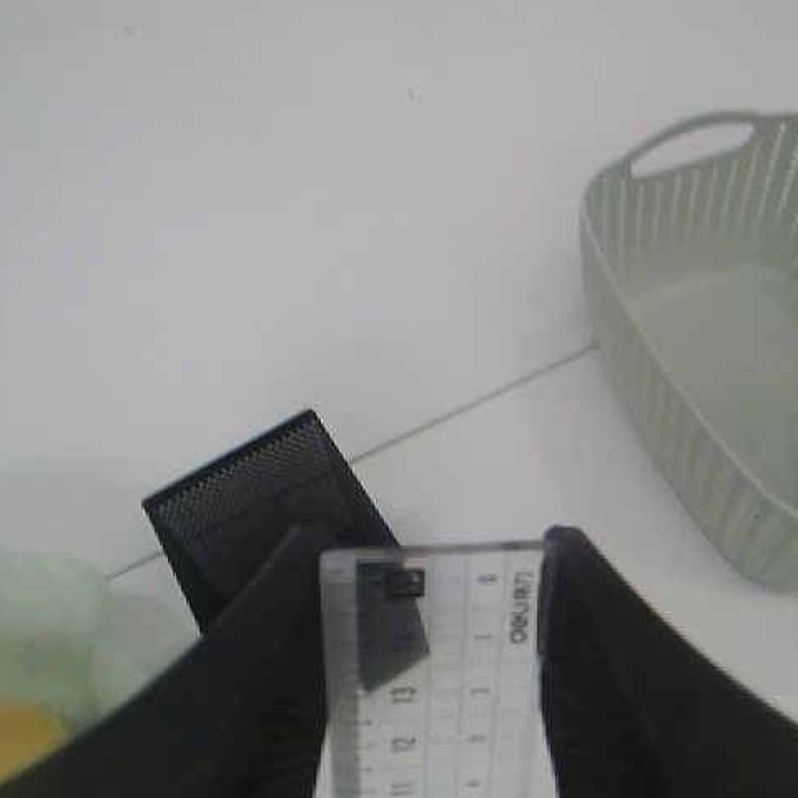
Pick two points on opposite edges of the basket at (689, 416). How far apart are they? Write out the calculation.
True size: about 22.9 cm
Edges: (766, 115), (766, 584)
Size in the image = 584 - 115 = 469 px
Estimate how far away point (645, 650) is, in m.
0.08
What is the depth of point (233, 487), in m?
0.32
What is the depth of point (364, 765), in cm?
11.9
